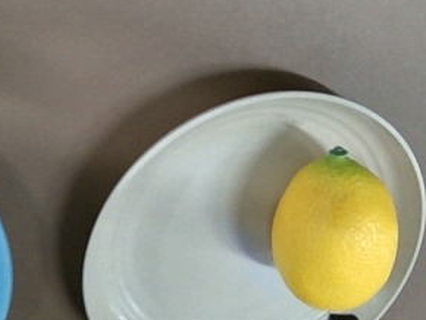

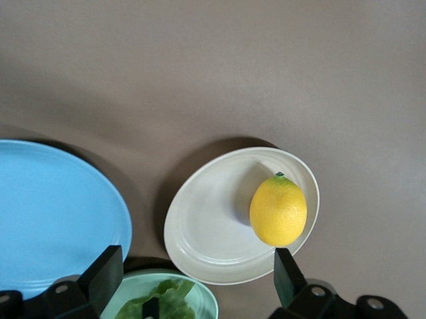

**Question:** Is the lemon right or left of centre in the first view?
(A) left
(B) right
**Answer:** B

